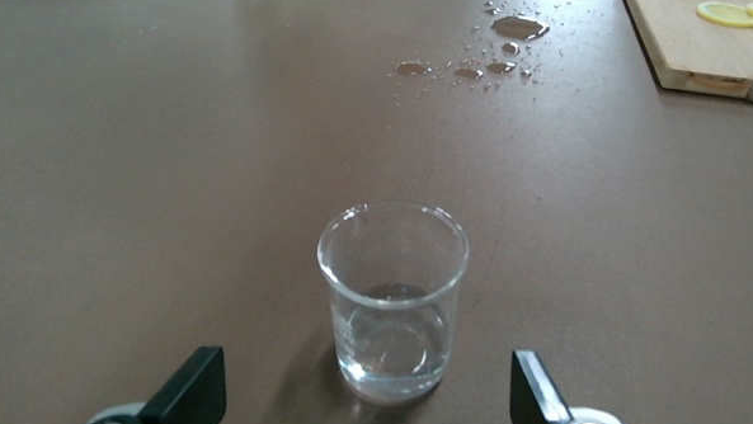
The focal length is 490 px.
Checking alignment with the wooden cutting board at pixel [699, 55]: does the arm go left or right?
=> right
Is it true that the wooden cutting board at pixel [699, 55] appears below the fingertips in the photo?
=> no
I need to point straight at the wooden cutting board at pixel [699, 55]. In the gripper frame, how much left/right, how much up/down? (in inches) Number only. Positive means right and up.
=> (9.8, 5.3)
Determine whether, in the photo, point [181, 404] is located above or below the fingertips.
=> below
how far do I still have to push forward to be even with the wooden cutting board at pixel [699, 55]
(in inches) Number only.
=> 9.6
